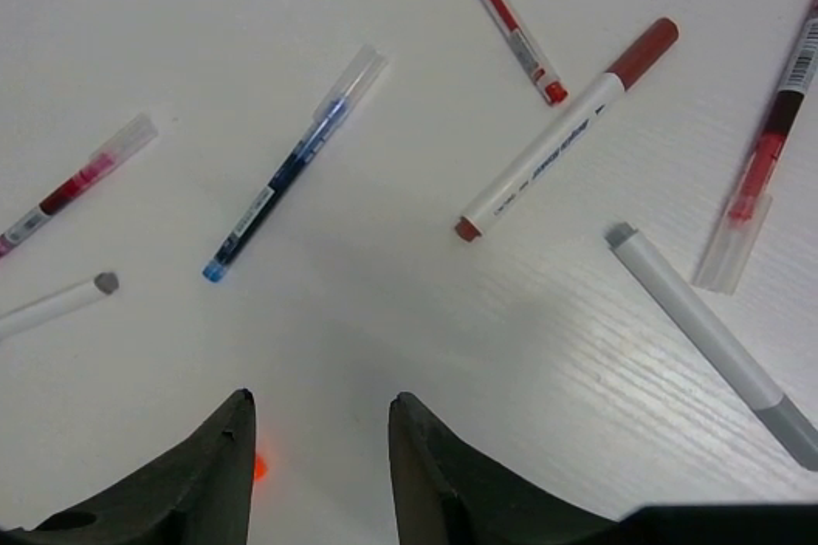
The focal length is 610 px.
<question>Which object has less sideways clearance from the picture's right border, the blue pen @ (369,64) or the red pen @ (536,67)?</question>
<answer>the red pen</answer>
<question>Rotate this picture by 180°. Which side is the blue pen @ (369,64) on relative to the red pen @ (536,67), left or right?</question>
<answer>right</answer>
